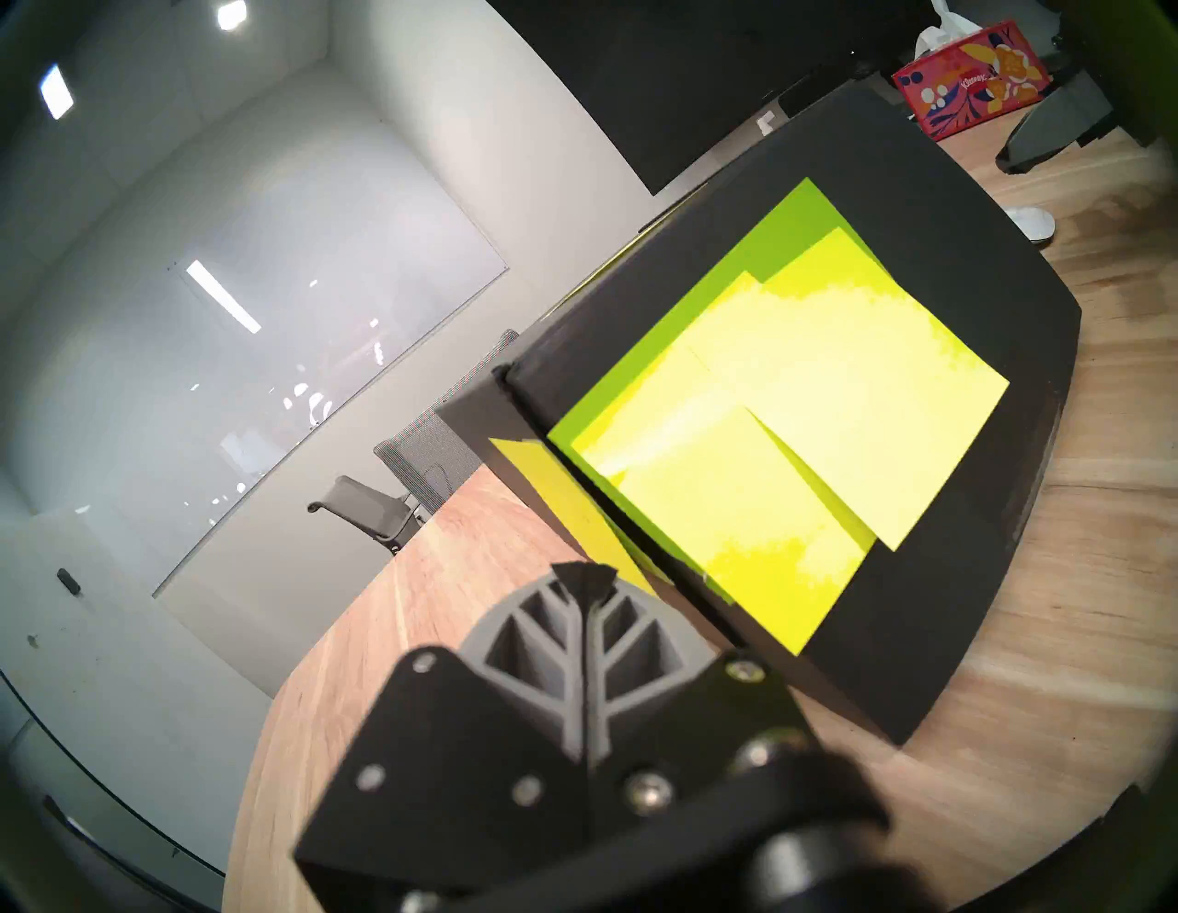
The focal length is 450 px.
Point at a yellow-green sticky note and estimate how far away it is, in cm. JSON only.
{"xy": [844, 366], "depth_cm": 12.1}
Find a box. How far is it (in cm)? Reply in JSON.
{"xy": [893, 638], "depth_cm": 11.1}
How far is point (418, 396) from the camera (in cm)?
256.5
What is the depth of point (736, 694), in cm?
6.9
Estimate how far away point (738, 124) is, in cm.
108.0
